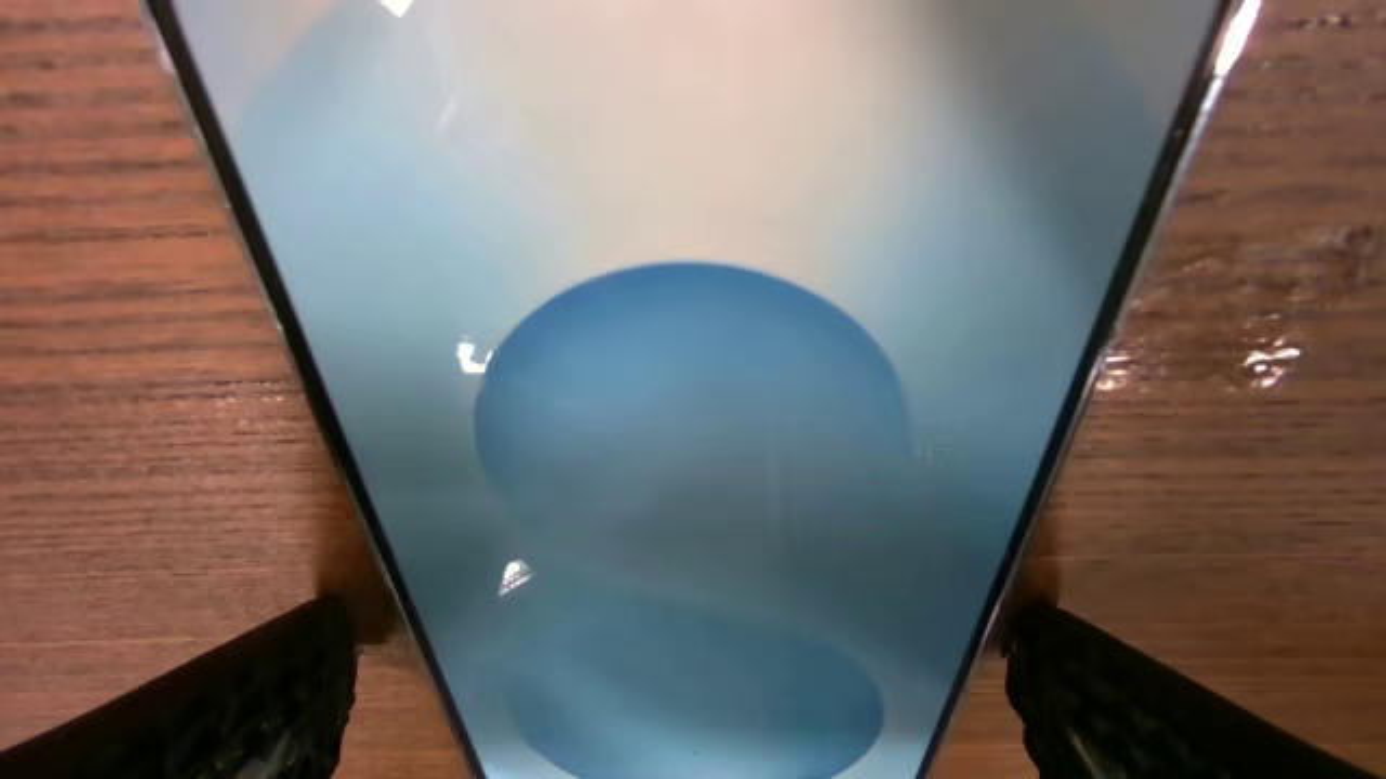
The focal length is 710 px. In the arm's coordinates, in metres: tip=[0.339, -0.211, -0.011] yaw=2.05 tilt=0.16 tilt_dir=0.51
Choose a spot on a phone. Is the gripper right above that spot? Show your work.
Phone: pixel (696, 249)
Where the gripper would land: (687, 640)
Offset right in the picture ≈ 0.000 m
Offset up in the picture ≈ 0.057 m
Picture right, in the arm's axes = (cos(yaw), sin(yaw)) = (cos(2.05), sin(2.05)) = (-0.461, 0.887)
Picture up, in the arm's axes = (-sin(yaw), cos(yaw)) = (-0.887, -0.461)
Move = offset right * picture right + offset up * picture up = 0.000 * (-0.461, 0.887) + 0.057 * (-0.887, -0.461) = (-0.051, -0.026) m
Goal = tip + move = (0.339, -0.211) + (-0.051, -0.026) = (0.288, -0.237) m
Distance to move = sqrt((-0.051)^2 + (-0.026)^2) = 0.057 m
Lined up (within 0.02 m)? 0.057 >= 0.02, so no
